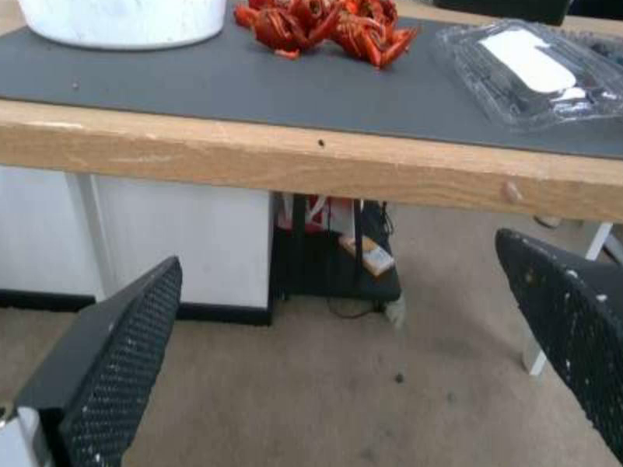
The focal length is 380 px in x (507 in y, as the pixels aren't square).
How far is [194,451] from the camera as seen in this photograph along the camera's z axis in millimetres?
896

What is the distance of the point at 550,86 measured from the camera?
28.5 cm

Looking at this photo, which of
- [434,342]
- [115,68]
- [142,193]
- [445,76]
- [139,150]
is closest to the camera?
[139,150]

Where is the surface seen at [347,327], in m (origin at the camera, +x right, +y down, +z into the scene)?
(0.110, 0.223, 1.205)

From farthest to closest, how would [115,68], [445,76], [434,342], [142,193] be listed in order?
[434,342] → [142,193] → [445,76] → [115,68]

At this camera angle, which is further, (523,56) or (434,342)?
(434,342)

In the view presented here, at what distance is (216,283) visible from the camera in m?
1.126

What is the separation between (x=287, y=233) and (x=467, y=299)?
2.173 ft

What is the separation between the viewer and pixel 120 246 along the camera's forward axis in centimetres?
105.8

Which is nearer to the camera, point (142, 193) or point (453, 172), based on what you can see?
point (453, 172)

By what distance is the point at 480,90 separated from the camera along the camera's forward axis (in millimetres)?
306

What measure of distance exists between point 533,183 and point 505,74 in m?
0.113

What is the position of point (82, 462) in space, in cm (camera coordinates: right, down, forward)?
(-4.2, 3.2, 6.9)

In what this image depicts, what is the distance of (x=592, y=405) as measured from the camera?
84 millimetres

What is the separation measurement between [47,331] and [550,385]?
1501 mm

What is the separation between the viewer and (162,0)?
31.2 cm

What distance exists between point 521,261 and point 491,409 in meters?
1.114

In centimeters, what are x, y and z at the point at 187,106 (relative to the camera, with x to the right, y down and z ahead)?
(-8.3, -6.4, 24.9)

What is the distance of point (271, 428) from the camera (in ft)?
3.120

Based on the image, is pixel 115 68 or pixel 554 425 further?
pixel 554 425

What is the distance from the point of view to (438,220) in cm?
170.9

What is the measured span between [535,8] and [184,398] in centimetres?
101.2

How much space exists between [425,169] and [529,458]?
3.329 feet
